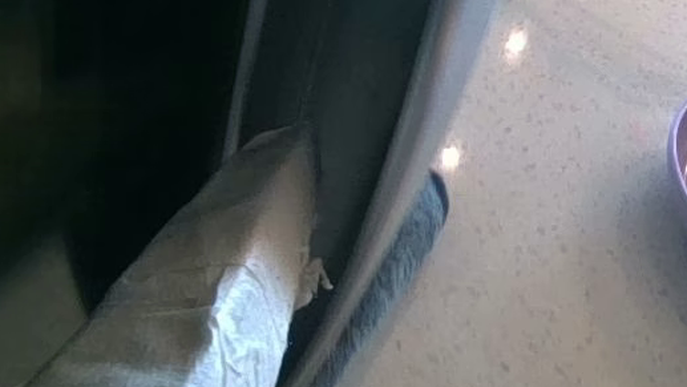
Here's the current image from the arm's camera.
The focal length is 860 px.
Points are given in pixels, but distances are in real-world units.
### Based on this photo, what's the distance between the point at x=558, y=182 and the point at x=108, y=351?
30.6 cm

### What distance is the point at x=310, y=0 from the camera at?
13.1 cm

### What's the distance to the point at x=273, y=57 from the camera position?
13.6 cm

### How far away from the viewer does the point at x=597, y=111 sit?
42.1 cm

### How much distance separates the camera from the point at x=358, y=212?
14.8 cm

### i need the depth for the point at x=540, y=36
45.7 cm

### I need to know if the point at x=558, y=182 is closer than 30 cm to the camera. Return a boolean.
False

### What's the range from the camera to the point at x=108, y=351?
9.0 cm

